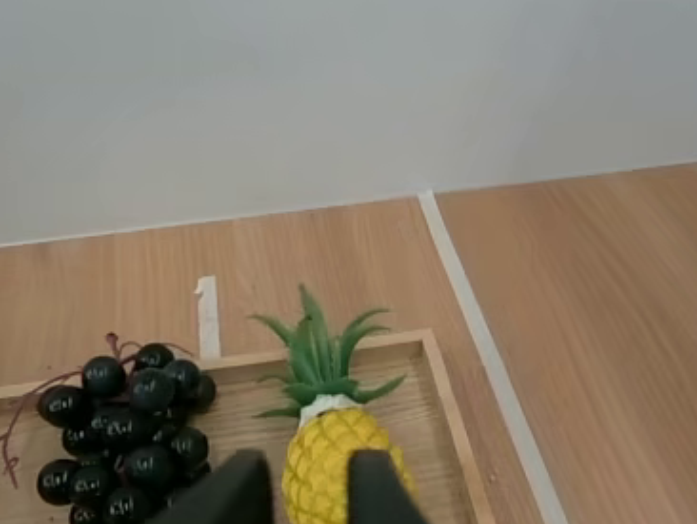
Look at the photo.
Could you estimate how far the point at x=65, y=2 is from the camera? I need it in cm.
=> 42.2
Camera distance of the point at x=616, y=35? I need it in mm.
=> 490
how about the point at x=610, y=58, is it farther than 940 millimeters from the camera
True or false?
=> false
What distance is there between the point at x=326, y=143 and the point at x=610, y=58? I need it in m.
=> 0.204
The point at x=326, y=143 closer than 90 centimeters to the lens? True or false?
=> true
